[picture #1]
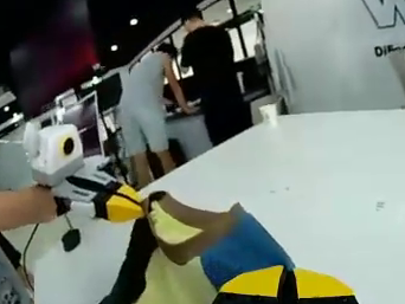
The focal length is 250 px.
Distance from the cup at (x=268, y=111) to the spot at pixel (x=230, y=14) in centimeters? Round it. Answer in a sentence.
My estimate is 342 cm.
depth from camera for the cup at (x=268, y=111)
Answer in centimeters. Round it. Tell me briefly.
104 cm, roughly.
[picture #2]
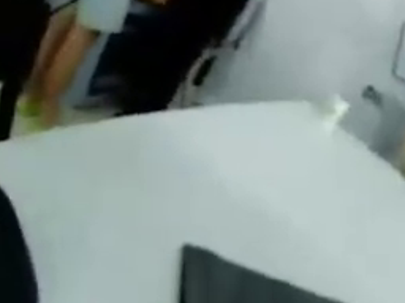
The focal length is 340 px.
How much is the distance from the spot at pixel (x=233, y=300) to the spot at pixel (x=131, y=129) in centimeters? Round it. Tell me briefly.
Roughly 18 cm.
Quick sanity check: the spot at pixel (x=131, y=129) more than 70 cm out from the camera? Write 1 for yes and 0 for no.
0
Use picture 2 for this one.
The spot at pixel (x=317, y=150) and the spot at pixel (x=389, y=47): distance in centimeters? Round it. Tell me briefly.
About 224 cm, straight-line.
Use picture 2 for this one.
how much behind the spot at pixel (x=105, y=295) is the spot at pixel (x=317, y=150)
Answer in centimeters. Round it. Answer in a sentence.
The spot at pixel (x=317, y=150) is farther by 42 cm.
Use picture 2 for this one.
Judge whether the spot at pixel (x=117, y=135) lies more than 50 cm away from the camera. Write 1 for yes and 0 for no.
0
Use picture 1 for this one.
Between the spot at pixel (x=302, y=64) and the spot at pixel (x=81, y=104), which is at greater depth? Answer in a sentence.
I think the spot at pixel (x=302, y=64).
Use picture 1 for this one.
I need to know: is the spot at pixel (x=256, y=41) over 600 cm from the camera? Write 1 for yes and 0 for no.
0
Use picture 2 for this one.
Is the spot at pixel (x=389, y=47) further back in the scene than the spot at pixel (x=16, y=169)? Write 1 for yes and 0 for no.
1
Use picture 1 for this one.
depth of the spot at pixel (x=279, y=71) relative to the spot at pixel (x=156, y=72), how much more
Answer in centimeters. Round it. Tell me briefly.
Roughly 36 cm farther from the camera.
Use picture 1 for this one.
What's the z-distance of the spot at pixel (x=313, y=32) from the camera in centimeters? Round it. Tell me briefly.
Looks like 226 cm.
